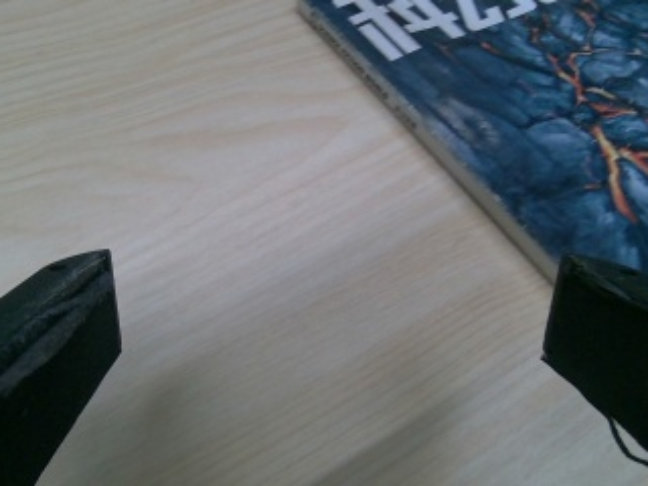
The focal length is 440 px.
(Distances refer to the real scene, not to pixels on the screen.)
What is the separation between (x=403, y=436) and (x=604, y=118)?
145 mm

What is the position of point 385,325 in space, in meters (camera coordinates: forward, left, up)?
(0.121, -0.016, -0.022)

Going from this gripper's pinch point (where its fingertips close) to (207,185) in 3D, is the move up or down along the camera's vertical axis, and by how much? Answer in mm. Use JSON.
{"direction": "up", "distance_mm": 26}

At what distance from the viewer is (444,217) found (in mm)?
143

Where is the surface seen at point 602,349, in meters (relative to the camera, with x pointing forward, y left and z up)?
(0.076, -0.046, -0.018)

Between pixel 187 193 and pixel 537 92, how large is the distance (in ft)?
0.46

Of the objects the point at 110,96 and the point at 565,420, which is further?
the point at 110,96

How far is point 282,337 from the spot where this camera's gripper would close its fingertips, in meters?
0.02

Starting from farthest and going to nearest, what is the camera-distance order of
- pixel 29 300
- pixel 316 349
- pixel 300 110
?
pixel 300 110 > pixel 316 349 > pixel 29 300

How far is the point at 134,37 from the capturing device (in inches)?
6.52

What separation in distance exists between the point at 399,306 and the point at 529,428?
1.69 inches

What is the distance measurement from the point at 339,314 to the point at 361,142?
64mm

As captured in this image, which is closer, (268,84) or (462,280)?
(462,280)

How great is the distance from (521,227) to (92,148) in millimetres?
140

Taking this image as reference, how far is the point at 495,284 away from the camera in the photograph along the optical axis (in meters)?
0.13

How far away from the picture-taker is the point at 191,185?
0.14 m

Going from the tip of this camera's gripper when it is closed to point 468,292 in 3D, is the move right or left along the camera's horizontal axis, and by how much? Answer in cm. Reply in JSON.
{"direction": "right", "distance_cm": 4.0}

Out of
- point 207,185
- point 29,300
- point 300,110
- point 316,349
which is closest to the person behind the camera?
point 29,300

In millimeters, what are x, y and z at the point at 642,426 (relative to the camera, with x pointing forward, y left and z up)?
(69, -48, -28)

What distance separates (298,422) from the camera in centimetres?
10.5

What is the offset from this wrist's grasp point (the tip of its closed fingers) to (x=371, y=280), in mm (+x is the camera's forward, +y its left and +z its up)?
(13, -12, -3)

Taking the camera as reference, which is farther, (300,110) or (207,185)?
(300,110)

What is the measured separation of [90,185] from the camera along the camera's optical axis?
0.424 feet

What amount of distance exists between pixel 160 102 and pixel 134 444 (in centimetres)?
11.0

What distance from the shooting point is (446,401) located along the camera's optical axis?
11.3cm

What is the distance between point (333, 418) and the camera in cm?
10.7

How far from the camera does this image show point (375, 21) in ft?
0.61
